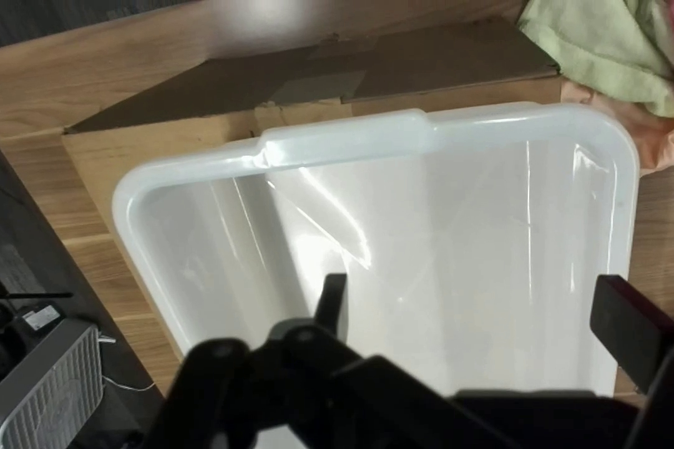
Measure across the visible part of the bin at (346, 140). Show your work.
True size ≈ 26.7 cm
Opposite edges: (126, 249), (631, 249)
Size in pixels = 631 − 126 = 505 px
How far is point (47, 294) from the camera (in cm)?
194.9
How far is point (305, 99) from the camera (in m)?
0.33
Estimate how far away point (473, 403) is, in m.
0.09
